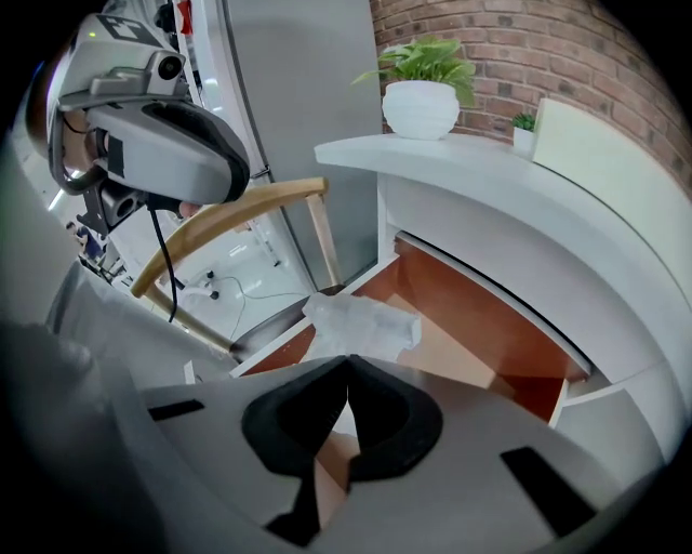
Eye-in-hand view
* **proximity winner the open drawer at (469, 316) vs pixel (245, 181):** pixel (245, 181)
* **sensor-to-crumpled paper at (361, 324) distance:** 12.4cm
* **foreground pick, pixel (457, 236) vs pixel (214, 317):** pixel (457, 236)
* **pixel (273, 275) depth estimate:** 106.2cm
